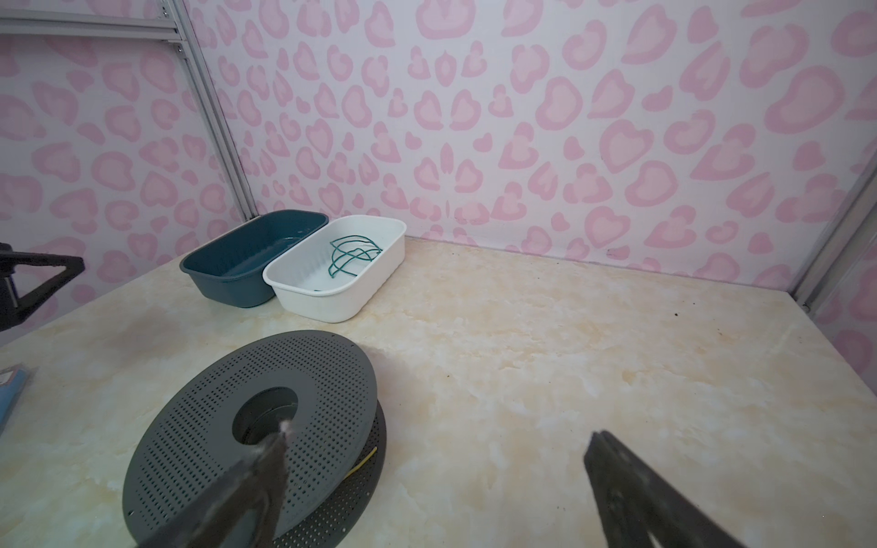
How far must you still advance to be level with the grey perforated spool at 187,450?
10.5 cm
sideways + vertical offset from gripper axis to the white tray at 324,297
left: 15.1 cm and down: 13.1 cm
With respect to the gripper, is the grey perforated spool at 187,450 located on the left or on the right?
left
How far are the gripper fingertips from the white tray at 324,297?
36.7 cm
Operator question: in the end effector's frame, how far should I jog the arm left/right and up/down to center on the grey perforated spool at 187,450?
left: 20.2 cm and down: 14.5 cm
